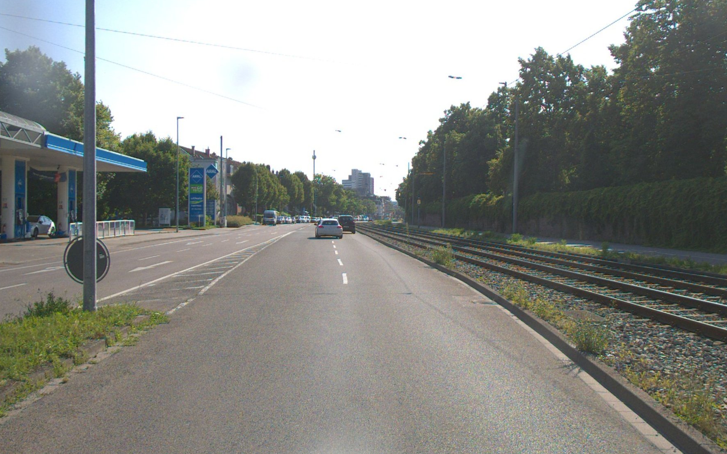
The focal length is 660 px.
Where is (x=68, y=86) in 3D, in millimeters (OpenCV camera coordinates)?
(-28538, -12967, 63850)

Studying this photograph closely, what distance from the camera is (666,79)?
3575 centimetres

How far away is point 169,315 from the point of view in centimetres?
995

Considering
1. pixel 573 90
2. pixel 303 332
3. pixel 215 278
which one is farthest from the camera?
pixel 573 90

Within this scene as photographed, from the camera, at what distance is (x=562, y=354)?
7549 millimetres

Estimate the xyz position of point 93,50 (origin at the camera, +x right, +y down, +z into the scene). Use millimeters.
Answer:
(-3750, -2337, 9142)

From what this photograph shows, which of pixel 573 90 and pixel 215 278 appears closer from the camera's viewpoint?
pixel 215 278

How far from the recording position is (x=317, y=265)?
20586 mm

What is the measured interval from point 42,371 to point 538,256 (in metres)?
21.9

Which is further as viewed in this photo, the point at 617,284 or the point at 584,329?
the point at 617,284

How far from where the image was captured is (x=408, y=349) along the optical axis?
7.73 metres

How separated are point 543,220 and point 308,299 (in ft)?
127

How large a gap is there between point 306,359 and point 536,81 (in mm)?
56361

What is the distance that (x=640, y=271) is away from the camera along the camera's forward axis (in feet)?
63.8

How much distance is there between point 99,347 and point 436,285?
354 inches

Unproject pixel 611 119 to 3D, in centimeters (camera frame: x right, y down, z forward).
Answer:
(1880, -780, 4984)

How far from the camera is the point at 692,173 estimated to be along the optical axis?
112ft

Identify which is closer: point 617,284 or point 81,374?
point 81,374

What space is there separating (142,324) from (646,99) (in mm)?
33928

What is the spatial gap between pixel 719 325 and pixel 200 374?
770cm

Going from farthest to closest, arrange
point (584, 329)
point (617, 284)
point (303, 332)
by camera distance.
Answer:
point (617, 284) → point (303, 332) → point (584, 329)

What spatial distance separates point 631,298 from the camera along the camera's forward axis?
13.0m

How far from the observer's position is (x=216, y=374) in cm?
652
